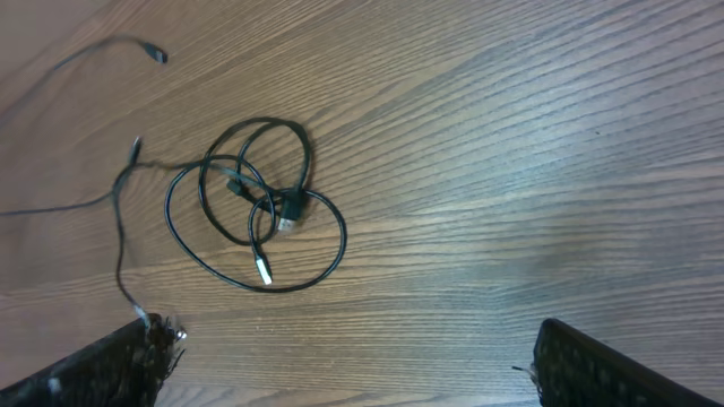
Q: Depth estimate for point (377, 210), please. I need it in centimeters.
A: 35 cm.
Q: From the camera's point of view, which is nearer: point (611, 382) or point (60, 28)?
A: Point (611, 382).
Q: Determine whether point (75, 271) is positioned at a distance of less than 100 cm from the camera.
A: Yes.
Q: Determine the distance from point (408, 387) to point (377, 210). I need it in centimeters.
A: 17 cm.
